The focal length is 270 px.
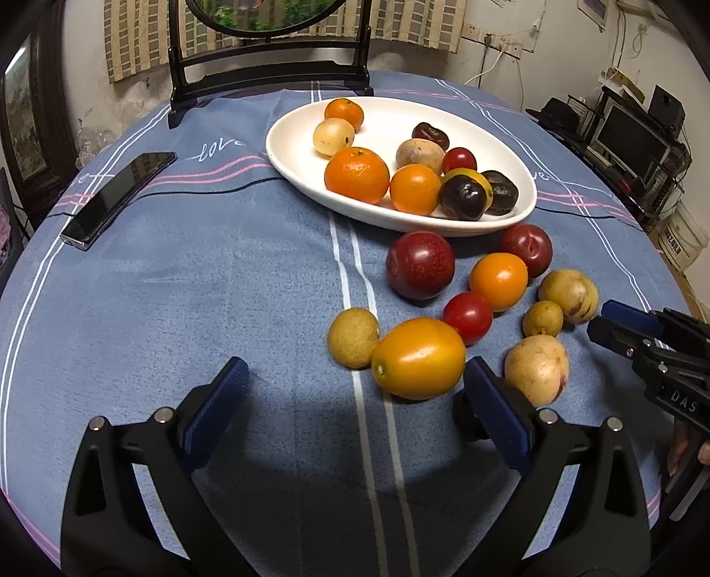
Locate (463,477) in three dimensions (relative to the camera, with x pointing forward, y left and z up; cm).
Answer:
(9.5, -5.1, -9.2)

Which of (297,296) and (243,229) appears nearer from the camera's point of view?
(297,296)

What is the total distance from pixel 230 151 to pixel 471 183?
0.218 metres

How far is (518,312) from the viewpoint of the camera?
0.155 m

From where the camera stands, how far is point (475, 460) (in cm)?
10.0

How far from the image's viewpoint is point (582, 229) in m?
0.222

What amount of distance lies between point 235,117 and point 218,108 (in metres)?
0.089

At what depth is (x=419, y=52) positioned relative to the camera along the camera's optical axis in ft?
2.644

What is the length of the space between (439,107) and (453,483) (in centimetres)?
49.7

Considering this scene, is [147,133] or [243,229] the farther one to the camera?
[147,133]

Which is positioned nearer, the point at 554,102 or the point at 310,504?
the point at 310,504

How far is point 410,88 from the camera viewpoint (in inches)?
17.51

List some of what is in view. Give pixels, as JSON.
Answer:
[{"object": "monitor", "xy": [633, 140]}]

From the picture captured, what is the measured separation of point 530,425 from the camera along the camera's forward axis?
61 mm

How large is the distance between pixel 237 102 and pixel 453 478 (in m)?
0.517

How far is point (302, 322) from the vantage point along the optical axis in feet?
0.457

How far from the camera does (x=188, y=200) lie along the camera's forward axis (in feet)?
0.636

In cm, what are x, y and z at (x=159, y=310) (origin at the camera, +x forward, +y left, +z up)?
(13.2, 11.7, -1.7)
